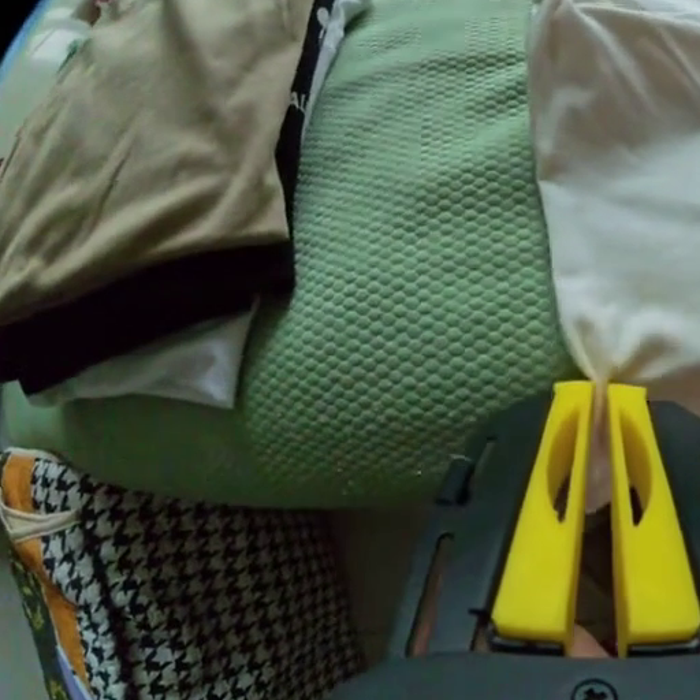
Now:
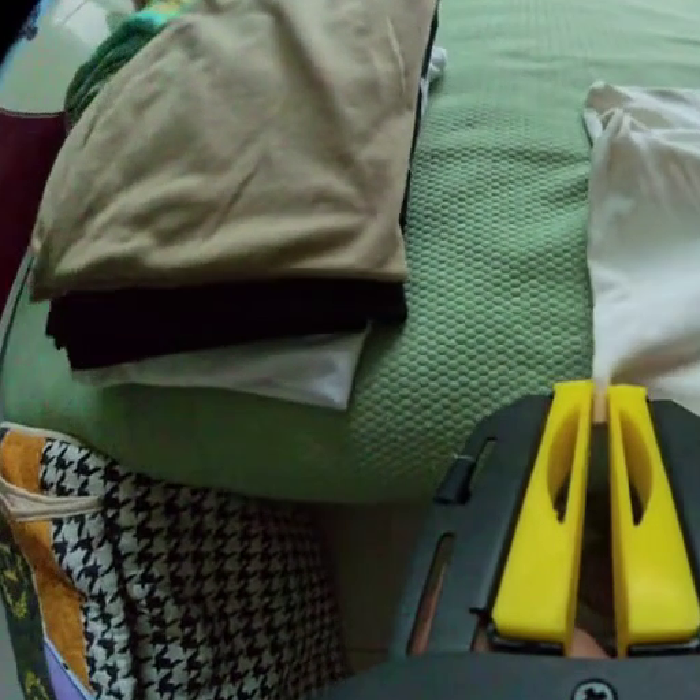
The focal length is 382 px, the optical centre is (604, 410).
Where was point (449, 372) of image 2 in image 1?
[337, 349]
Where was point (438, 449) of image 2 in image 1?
[340, 447]
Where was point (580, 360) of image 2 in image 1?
[509, 315]
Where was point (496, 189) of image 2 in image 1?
[410, 109]
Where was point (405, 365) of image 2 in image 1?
[290, 346]
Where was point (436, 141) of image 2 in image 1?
[348, 73]
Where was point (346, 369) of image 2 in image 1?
[227, 359]
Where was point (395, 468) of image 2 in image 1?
[302, 471]
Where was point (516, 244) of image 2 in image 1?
[425, 168]
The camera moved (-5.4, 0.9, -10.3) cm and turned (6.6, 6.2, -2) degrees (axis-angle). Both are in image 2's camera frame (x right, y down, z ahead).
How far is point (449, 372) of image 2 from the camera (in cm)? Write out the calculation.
Match in image 1: (337, 349)
Lens distortion: too large to triangulate
Depth ≈ 27.8 cm
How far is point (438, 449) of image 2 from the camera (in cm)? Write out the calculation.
Match in image 1: (340, 447)
Lens distortion: too large to triangulate
Depth ≈ 28.3 cm
